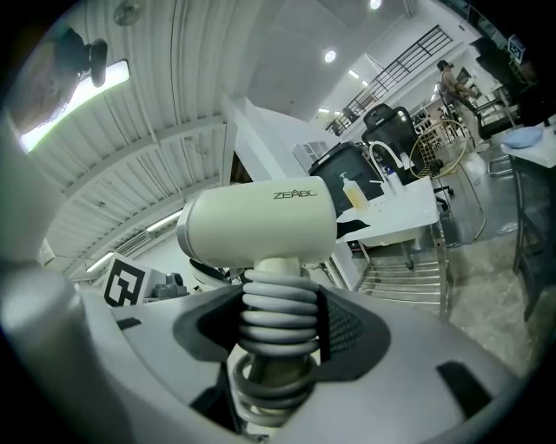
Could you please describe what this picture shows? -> A fisheye view of a gripper holding a cream-coloured hair dryer with a coiled grey cord, in a large indoor space with a sink, a metal rack and a seated person in the background.
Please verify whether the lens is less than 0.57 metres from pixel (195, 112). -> No.
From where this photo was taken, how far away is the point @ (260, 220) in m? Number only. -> 0.10
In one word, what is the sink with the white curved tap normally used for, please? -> Washing
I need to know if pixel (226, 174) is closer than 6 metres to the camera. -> Yes.
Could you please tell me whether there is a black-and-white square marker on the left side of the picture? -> Yes, there is a black-and-white square marker on the left.
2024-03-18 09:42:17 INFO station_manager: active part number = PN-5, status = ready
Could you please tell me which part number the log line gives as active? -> The part number is PN-5.
